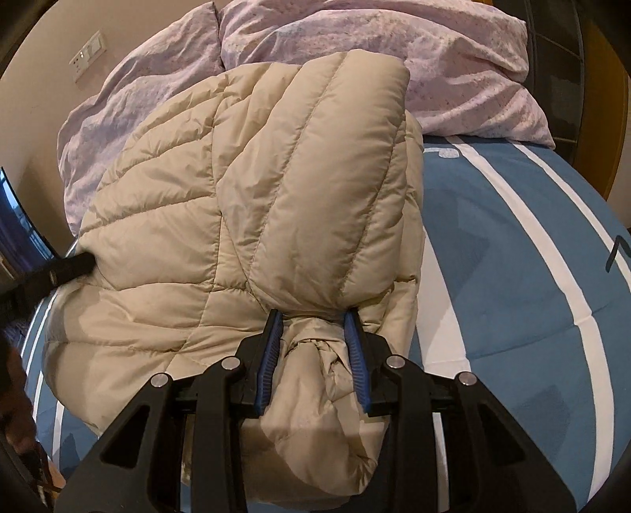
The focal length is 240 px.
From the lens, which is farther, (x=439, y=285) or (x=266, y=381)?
(x=439, y=285)

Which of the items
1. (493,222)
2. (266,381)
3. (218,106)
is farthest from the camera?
(493,222)

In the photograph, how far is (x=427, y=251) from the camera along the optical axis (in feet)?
0.580

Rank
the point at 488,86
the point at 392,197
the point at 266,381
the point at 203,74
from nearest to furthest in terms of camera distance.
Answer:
the point at 266,381
the point at 392,197
the point at 488,86
the point at 203,74

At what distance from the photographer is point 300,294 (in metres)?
0.107

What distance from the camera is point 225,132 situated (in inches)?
4.94

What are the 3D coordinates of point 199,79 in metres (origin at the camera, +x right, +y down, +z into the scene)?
(-0.210, -0.322, 0.319)

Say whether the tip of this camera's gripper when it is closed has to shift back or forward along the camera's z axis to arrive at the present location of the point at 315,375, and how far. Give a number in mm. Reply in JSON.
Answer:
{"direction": "back", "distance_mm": 40}

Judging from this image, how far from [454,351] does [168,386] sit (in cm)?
14.7

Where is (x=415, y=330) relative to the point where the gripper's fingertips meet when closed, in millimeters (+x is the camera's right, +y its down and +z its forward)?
(62, 10, 10)

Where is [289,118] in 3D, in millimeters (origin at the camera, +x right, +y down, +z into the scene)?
(-12, -64, 99)

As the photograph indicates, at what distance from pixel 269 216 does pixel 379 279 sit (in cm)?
5.7

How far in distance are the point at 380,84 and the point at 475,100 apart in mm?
306

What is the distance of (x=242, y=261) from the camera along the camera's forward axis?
11.6 cm

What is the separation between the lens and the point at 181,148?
0.435 ft

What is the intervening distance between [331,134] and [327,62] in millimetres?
49

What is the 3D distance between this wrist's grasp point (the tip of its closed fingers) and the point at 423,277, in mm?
87

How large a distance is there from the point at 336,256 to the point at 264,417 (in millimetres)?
68

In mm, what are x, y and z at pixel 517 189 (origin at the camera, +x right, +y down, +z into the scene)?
(236, -79, 202)

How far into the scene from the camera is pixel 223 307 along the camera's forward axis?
0.111 metres

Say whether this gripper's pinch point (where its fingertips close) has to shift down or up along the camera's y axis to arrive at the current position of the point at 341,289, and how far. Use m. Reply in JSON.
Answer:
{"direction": "up", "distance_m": 0.022}

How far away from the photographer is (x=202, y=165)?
0.127 metres

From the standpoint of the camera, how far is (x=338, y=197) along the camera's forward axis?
9.3cm

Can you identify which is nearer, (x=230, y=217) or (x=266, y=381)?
(x=266, y=381)

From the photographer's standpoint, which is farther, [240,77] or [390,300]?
[240,77]

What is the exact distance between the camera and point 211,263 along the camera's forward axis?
0.381 feet

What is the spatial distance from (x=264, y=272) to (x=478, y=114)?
1.244ft
